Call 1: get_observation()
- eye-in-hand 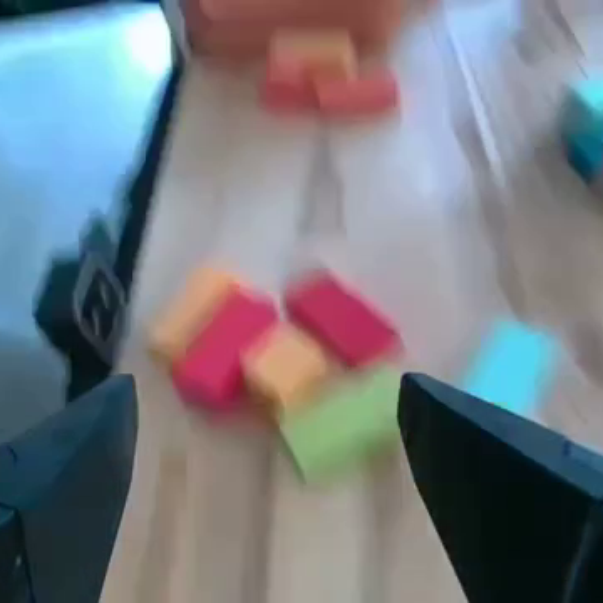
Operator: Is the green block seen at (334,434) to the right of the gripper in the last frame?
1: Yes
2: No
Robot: 1
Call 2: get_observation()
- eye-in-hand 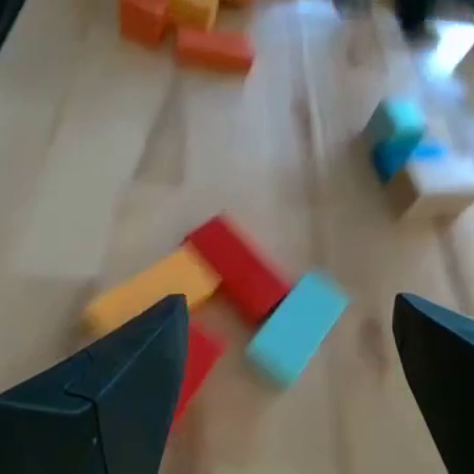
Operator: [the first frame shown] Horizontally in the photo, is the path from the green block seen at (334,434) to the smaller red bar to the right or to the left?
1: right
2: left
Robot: 2
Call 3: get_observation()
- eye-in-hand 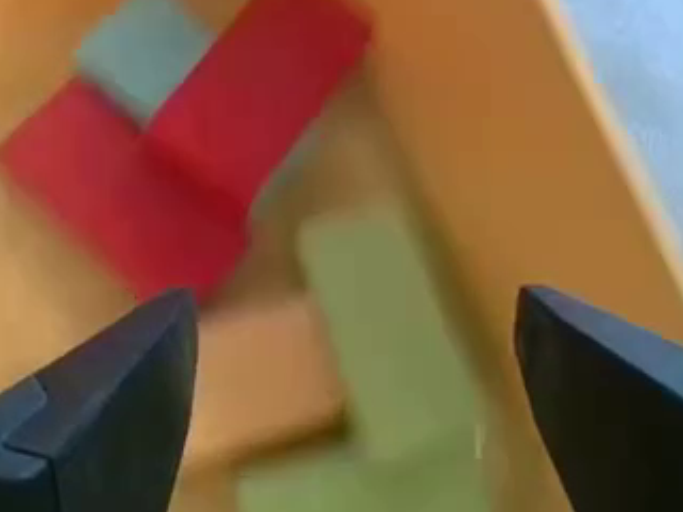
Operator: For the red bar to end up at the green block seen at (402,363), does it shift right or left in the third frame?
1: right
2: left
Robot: 1
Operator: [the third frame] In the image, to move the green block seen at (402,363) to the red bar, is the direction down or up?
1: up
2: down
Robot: 1
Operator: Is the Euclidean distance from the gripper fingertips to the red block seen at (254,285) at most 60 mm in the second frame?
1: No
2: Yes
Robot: 1
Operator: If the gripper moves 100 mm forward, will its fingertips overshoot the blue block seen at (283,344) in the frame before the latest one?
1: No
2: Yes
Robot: 2
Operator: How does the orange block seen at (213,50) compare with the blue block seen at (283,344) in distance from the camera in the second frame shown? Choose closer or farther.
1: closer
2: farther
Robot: 2
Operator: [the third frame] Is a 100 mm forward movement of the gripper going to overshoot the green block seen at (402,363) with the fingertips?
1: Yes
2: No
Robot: 1
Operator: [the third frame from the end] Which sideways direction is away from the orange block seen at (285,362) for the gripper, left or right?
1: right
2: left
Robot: 2
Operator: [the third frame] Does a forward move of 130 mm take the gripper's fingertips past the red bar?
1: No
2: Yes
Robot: 2
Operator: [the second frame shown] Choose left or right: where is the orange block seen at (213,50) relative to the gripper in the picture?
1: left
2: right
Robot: 1
